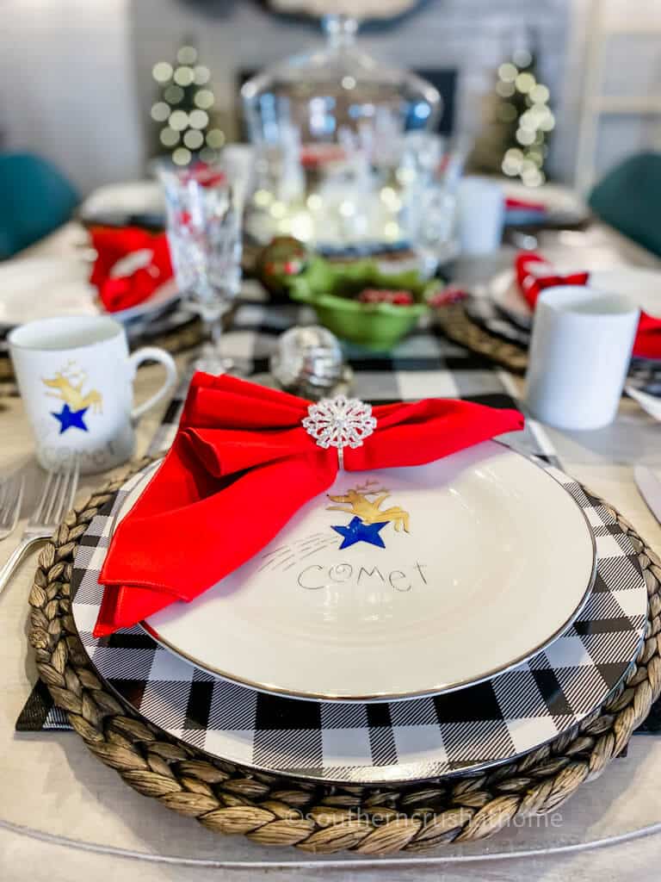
The true width of the glass cloche dome is 344 millimetres.
Comparing the white dinner plate at 398,590 and the glass cloche dome, the more distant object is the glass cloche dome.
Of the red cloth napkin at 253,486 and the crystal stemmed goblet at 204,250, the lower depth value goes to the red cloth napkin.
